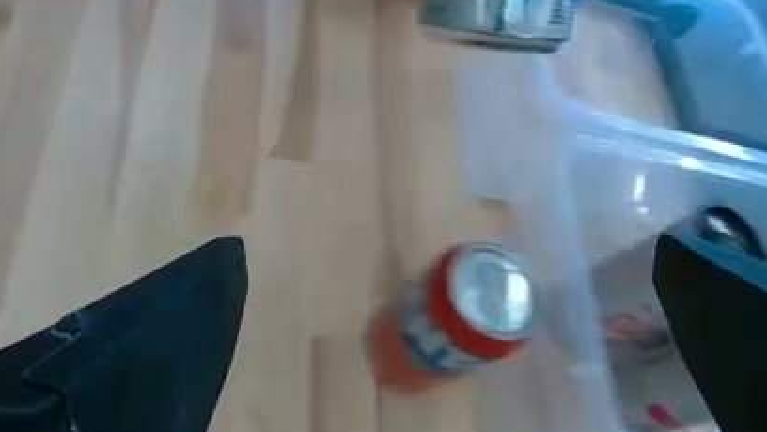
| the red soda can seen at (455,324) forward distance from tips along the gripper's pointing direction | 16.8 cm |
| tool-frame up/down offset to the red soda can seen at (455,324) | Down by 13.0 cm |
